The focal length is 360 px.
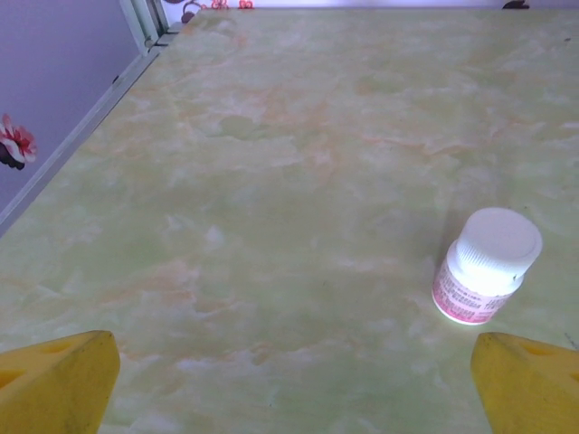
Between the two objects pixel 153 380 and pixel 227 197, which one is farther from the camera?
pixel 227 197

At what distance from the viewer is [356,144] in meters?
0.24

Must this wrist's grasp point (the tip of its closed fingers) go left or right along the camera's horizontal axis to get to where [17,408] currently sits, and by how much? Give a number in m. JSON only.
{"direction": "left", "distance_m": 0.049}

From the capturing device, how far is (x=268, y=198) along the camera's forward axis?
216 millimetres

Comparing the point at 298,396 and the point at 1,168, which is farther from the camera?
the point at 1,168

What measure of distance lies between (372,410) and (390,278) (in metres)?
0.06

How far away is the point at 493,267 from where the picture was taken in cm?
12.5

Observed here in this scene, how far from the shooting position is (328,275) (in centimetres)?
18.0

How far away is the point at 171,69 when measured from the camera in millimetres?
330

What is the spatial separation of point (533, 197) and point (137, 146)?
0.26m

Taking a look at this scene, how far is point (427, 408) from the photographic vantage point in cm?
13.9

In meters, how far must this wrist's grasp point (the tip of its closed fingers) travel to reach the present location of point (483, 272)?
0.08

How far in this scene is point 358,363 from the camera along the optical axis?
0.15 metres

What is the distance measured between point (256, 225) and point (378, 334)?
8.8cm

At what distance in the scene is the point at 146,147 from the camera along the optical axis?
0.846ft

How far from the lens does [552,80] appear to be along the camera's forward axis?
0.885ft

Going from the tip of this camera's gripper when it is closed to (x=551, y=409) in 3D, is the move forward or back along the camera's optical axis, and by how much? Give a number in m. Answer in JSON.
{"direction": "back", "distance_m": 0.028}

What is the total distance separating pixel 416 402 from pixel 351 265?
2.65 inches

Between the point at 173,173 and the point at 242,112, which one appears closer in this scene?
the point at 173,173

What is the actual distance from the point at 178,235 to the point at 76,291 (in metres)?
0.06

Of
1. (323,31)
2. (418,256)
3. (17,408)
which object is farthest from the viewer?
(323,31)

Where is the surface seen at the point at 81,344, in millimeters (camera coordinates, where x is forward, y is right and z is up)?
(81, -48, -30)

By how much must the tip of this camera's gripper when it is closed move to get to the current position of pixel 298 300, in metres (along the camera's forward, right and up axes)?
(0.077, 0.003, -0.011)

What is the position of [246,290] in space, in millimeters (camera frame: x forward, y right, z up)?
(178, -22, -37)

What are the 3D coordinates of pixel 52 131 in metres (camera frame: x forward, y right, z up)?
(0.329, -0.222, 0.080)

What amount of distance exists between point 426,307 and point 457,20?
12.33 inches

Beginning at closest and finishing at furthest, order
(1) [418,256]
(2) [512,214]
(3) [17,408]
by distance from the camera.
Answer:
(3) [17,408] < (2) [512,214] < (1) [418,256]
